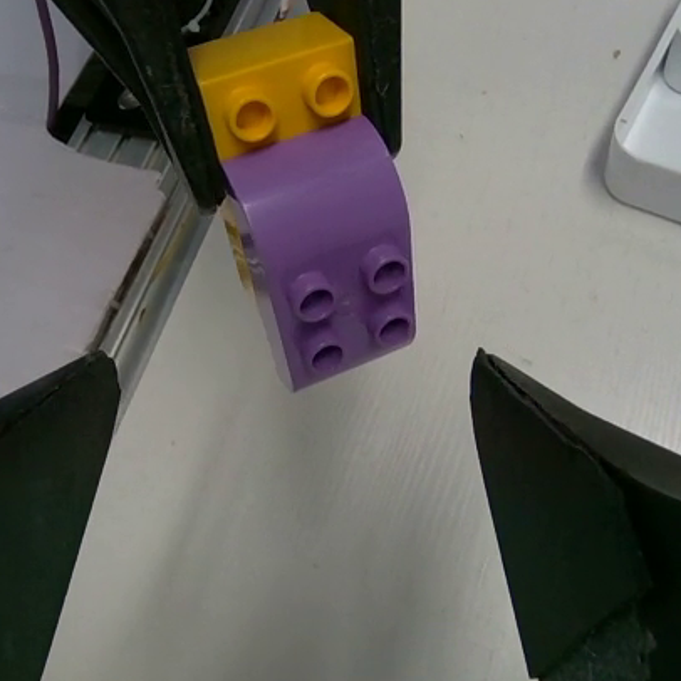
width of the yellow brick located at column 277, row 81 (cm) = 3.1
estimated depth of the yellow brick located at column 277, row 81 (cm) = 12.5
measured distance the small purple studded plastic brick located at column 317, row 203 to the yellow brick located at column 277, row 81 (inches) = 1.0
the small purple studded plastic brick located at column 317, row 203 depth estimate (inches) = 5.0
